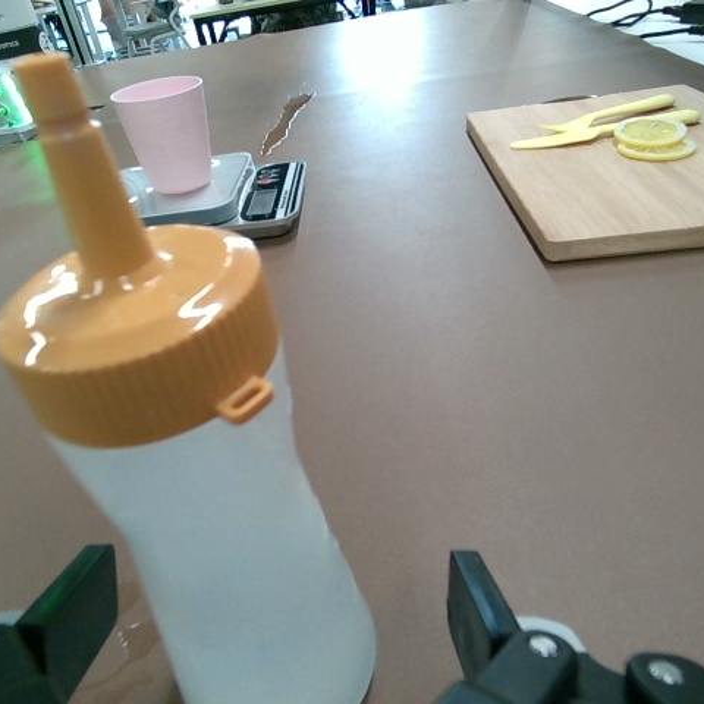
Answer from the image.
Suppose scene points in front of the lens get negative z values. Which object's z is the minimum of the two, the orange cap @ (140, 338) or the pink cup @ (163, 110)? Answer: the pink cup
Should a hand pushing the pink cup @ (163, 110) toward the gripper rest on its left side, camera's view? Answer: yes
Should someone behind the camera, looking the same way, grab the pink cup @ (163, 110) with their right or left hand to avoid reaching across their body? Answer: left
